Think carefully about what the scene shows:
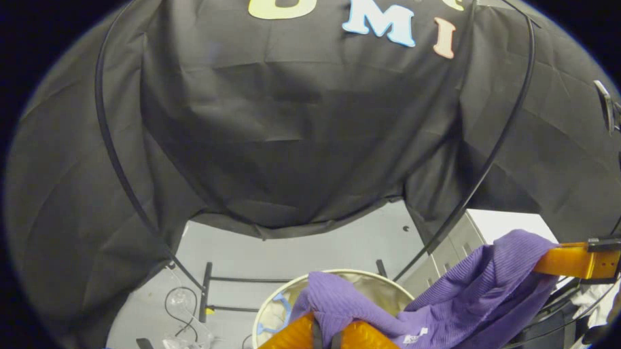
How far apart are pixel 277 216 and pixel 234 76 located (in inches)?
26.11

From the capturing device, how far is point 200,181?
80.5 cm

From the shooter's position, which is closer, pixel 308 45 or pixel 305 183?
pixel 308 45

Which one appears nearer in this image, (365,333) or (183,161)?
(365,333)

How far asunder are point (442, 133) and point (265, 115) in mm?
769

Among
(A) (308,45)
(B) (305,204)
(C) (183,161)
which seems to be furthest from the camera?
(B) (305,204)

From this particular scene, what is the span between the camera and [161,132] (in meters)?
0.683

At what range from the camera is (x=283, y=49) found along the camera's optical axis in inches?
23.82

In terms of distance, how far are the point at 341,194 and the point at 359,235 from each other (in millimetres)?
247

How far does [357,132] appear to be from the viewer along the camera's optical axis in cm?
78.3

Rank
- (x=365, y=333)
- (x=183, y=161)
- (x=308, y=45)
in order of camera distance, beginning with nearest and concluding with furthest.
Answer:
(x=365, y=333) < (x=308, y=45) < (x=183, y=161)

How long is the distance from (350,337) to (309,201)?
2.702ft

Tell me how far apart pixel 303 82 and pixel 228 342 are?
1.035m

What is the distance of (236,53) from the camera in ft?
1.963

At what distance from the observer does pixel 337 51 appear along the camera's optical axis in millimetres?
622

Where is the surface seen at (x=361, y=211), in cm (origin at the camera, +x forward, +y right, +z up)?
(100.6, 24.3, -19.9)

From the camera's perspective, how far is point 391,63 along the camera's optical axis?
0.658m

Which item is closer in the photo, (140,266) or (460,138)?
(140,266)

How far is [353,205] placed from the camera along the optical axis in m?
0.985

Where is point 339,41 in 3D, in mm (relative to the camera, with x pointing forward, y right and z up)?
(605, 88, 525)

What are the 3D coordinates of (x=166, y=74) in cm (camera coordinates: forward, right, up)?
(58.2, -52.1, 44.1)

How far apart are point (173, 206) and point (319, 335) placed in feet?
3.087

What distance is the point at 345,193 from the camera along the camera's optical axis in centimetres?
93.1
